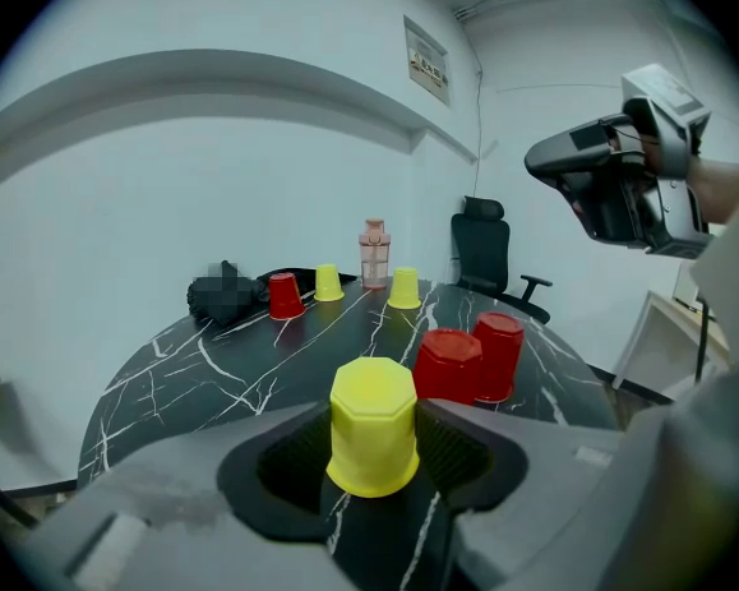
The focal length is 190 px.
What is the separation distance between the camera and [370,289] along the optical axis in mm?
520

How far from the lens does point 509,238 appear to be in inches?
49.01

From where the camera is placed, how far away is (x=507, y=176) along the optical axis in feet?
3.701

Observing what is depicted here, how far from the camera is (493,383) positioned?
0.519ft

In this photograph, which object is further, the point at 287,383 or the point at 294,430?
the point at 287,383

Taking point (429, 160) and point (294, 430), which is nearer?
point (294, 430)

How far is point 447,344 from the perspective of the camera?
0.448 ft

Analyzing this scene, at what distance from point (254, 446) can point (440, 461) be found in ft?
0.283

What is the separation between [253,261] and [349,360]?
1.938 ft

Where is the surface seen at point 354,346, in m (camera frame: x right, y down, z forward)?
(-0.022, 0.072, 0.265)

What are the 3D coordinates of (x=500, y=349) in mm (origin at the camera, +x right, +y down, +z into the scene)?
(118, 47, 150)

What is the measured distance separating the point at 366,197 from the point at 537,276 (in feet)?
4.322

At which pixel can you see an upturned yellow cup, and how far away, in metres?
[372,425], 0.092 metres

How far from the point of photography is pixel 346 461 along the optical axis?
0.099 m

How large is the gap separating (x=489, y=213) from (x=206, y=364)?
1.626m

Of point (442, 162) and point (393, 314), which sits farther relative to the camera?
point (442, 162)

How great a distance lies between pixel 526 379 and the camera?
184 mm

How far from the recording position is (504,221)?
123.1 centimetres
